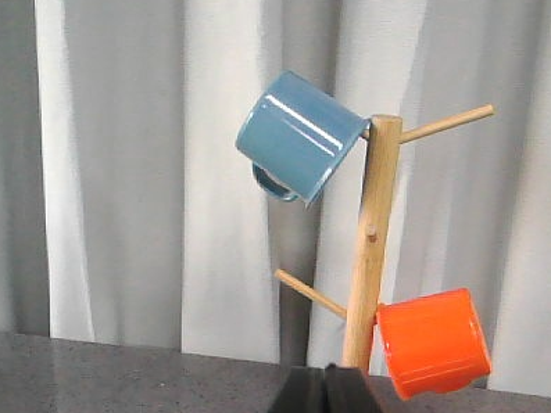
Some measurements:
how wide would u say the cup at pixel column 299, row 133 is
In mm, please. 69 millimetres
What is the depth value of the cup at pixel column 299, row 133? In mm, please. 444 millimetres
